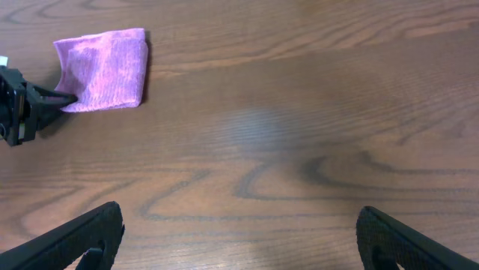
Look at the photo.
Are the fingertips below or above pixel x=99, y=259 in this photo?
above
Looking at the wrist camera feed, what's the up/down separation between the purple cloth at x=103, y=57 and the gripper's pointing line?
18 millimetres up
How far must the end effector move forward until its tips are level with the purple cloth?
364 millimetres
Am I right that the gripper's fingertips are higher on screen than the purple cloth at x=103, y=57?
no
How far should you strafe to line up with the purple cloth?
236 millimetres left
